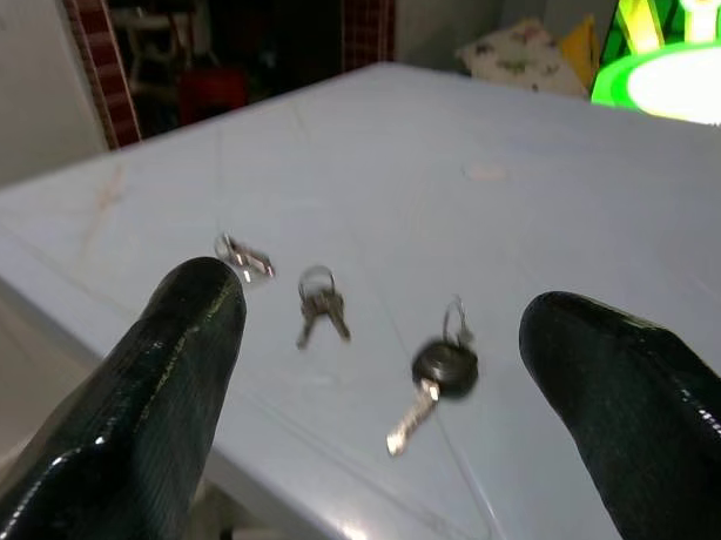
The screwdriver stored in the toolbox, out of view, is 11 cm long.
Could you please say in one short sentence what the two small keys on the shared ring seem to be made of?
They seem to be made of metal.
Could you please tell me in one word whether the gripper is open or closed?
Open
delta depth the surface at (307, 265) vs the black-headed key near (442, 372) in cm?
~10.5 cm
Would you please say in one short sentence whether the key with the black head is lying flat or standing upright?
It is lying flat on the table.
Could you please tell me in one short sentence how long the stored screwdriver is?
The stored screwdriver is 11 cm long.
